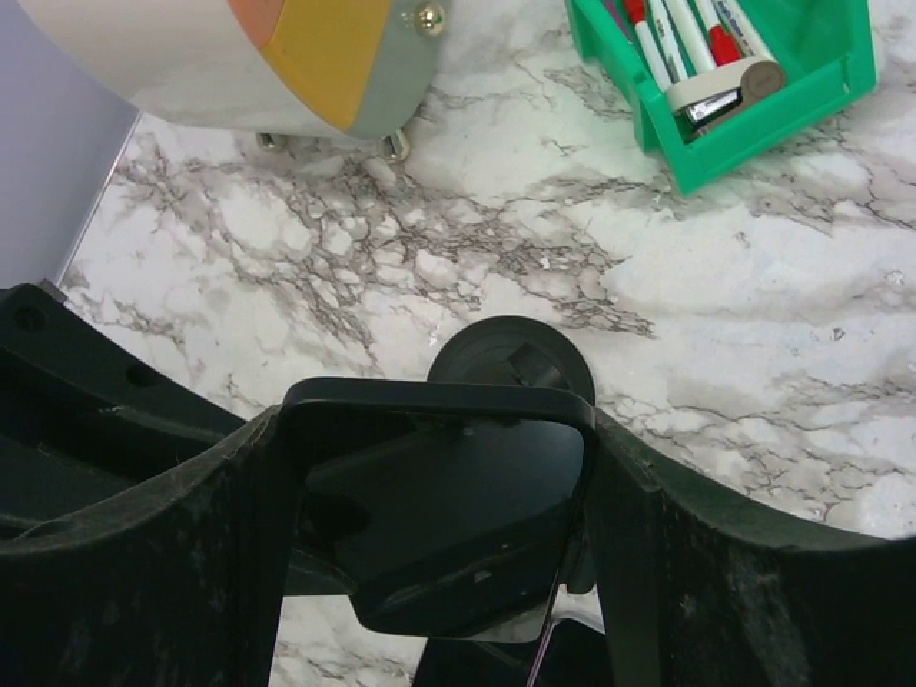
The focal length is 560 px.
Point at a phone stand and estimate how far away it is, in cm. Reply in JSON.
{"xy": [511, 361], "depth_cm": 37.5}
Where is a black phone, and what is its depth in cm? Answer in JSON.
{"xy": [437, 523], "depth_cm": 14.1}
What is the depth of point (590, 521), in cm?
13.3
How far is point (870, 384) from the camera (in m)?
0.319
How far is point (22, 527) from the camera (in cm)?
13.5
